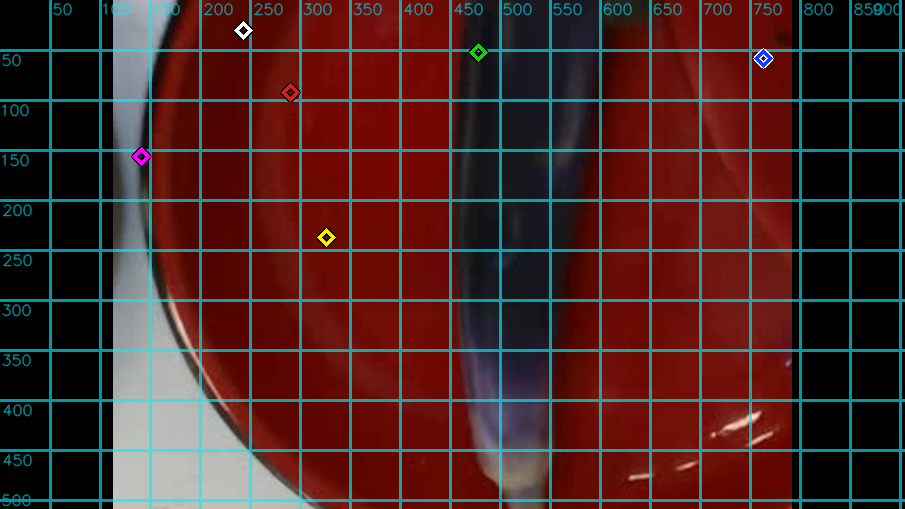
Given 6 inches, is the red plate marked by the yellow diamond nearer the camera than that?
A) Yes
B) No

B)

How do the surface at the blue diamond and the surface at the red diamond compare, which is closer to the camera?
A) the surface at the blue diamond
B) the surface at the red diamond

A)

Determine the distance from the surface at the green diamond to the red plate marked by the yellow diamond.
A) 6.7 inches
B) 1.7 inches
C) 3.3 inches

C)

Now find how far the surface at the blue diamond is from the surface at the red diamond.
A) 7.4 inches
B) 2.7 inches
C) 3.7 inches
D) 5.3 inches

D)

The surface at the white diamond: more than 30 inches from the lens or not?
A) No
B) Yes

A)

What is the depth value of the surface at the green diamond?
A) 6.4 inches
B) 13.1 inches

B)

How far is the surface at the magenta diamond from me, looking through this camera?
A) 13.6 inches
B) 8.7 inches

A)

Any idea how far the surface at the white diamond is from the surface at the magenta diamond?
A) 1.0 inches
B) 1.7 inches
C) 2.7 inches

B)

